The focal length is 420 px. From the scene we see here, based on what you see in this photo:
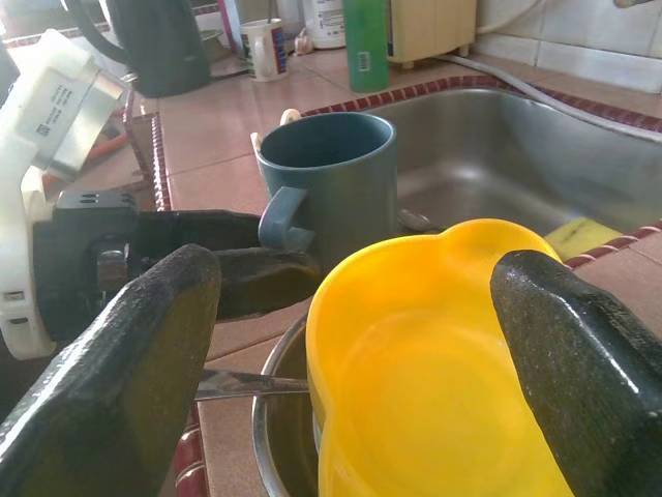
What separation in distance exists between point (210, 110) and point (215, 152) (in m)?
0.19

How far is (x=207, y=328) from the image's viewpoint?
0.09 m

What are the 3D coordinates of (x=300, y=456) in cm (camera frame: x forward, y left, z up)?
(17.1, 1.3, -8.8)

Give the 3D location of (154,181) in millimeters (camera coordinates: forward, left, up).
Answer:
(482, 205, 72)

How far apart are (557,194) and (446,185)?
0.551ft

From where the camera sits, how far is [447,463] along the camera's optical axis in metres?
0.14

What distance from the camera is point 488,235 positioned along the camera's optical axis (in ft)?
0.62

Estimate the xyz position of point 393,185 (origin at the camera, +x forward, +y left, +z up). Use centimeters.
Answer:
(24.5, -3.7, 3.4)

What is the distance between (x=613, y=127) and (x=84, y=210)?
1.646 feet

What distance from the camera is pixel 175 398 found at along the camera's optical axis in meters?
0.07

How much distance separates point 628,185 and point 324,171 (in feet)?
1.35

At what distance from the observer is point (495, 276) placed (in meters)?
0.10

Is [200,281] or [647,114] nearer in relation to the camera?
[200,281]

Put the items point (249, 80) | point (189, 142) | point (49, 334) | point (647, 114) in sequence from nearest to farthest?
point (49, 334) < point (647, 114) < point (189, 142) < point (249, 80)

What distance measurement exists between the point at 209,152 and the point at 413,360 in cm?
42.2

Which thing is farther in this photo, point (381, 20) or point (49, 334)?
point (381, 20)

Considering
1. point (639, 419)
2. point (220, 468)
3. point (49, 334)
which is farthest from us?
point (220, 468)

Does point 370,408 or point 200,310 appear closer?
point 200,310

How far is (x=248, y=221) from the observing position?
221mm

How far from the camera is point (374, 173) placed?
0.22 metres

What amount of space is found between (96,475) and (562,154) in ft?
1.93

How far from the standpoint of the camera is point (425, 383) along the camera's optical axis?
0.17 m

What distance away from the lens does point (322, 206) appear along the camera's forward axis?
22.1 centimetres
